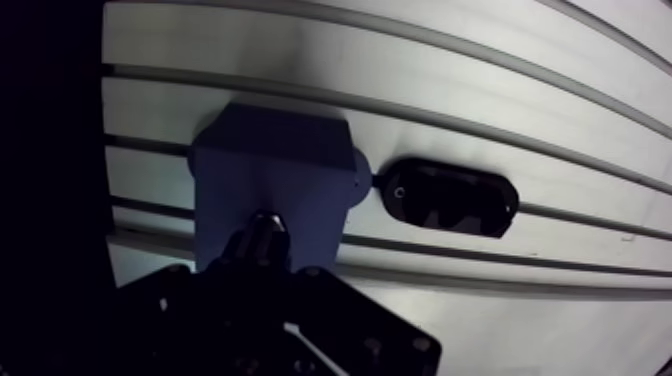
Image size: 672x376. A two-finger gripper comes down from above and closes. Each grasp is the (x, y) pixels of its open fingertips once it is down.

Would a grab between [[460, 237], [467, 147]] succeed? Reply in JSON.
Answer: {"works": true}

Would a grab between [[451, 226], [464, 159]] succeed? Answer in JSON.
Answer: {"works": true}

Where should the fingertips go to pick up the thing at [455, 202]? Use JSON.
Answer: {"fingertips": [[456, 240], [459, 139]]}

